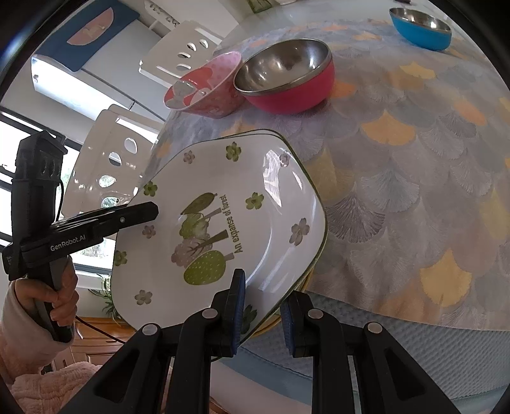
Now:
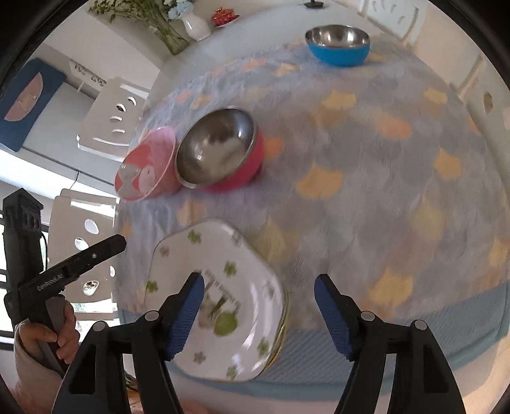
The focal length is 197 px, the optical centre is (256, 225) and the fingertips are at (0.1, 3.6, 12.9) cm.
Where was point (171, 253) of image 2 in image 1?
[195, 162]
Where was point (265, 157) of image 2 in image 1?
[333, 94]
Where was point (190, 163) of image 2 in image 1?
[251, 79]
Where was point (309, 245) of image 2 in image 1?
[366, 190]
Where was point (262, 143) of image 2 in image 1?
[333, 79]
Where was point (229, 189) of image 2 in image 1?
[287, 111]
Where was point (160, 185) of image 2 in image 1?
[213, 96]
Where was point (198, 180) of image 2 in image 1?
[256, 92]
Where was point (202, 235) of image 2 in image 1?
[243, 151]
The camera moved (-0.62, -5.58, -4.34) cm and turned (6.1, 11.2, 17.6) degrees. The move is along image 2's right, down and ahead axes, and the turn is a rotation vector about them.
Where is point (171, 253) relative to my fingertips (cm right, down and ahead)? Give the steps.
Same point in image 1: (195, 162)
Lens distortion: too large to triangulate
Depth ~ 22.5 cm
Right of the camera ~ -10.5 cm
Down from the camera ~ 3.4 cm
From the fingertips = (right, down, depth) - fingertips = (-10.5, 3.4, 22.5) - (0.1, 3.6, 12.9) = (-10.6, -0.2, 9.6) cm
Between the fingers? no
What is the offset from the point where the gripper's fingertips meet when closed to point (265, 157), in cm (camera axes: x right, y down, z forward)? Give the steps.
Same point in image 1: (333, 94)
Lens distortion: too large to triangulate
Depth ~ 24.7 cm
Right of the camera ~ 1.2 cm
Down from the camera ~ -9.0 cm
From the fingertips = (right, down, depth) - fingertips = (1.2, -9.0, 24.7) - (0.1, 3.6, 12.9) = (1.1, -12.6, 11.8) cm
Between the fingers? no
